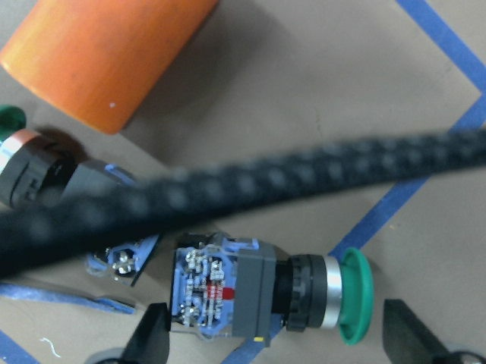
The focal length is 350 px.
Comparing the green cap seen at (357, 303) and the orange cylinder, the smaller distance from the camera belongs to the orange cylinder.
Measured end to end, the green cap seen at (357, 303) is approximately 0.037 m.
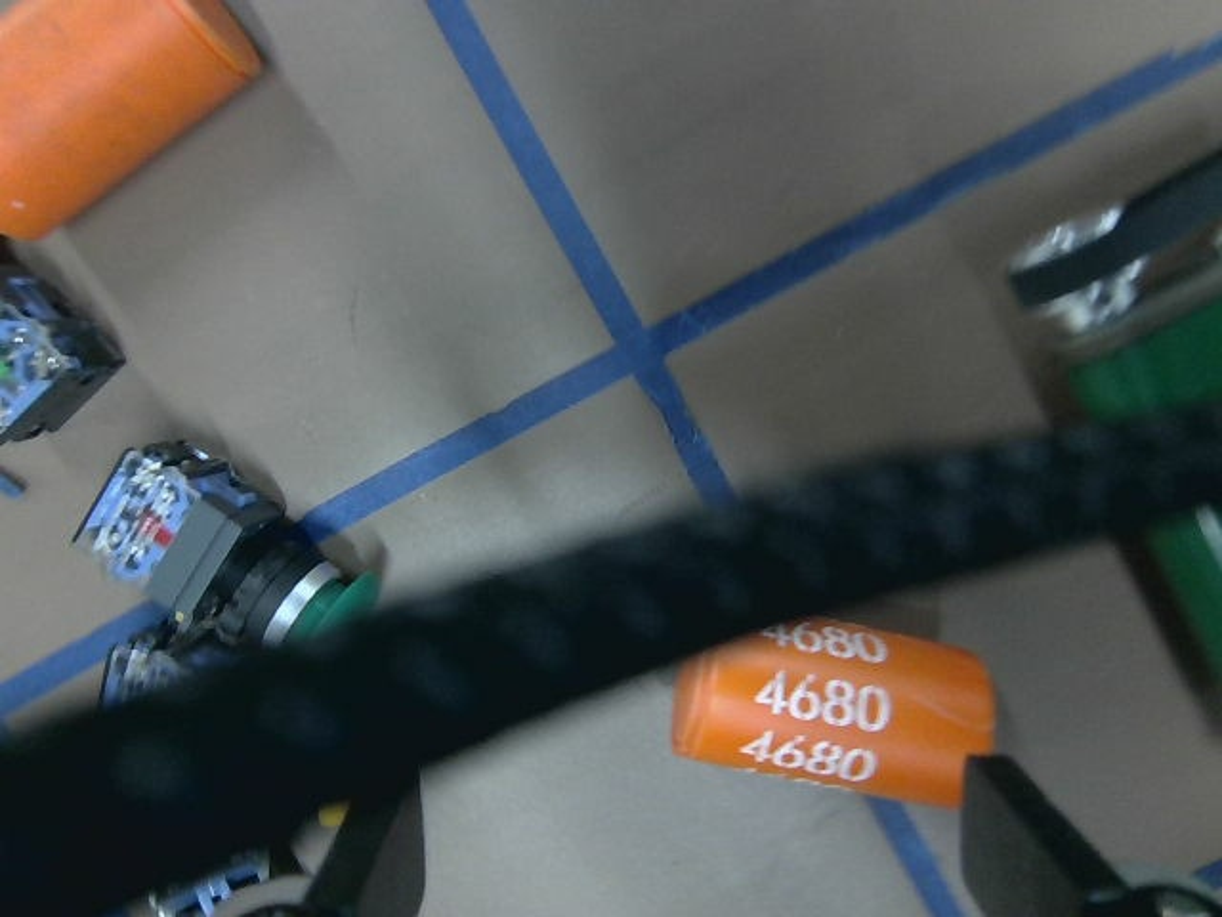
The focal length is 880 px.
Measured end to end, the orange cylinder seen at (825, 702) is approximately 0.083 m.
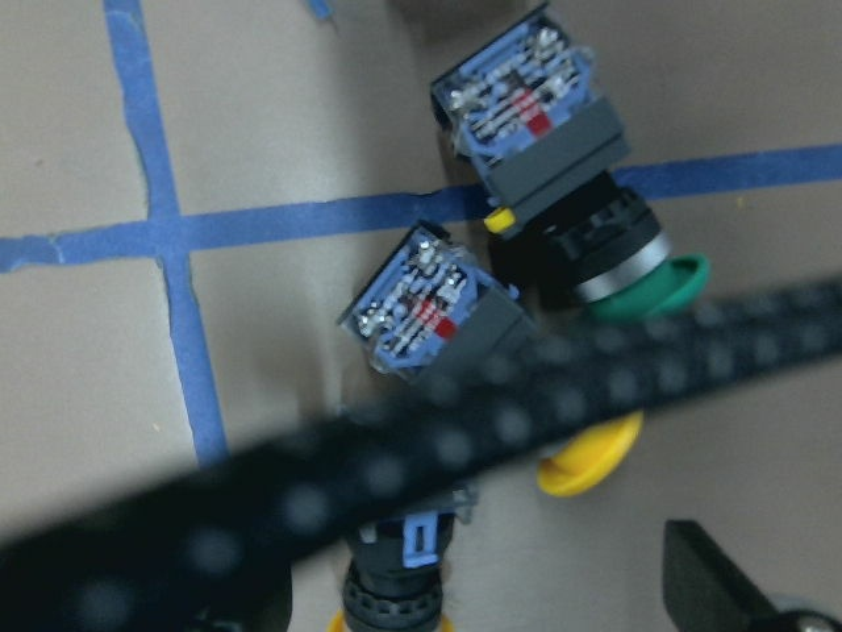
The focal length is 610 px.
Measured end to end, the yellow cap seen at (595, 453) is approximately 0.031 m.
